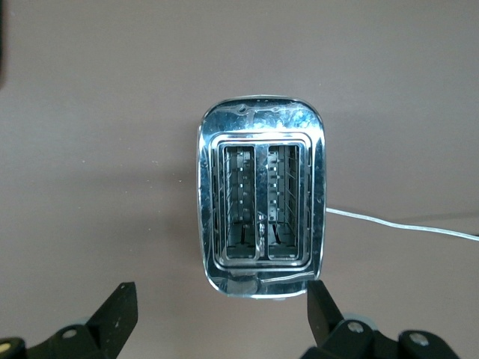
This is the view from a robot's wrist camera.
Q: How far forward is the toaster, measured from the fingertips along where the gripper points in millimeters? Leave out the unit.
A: 181
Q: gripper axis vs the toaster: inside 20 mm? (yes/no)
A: No
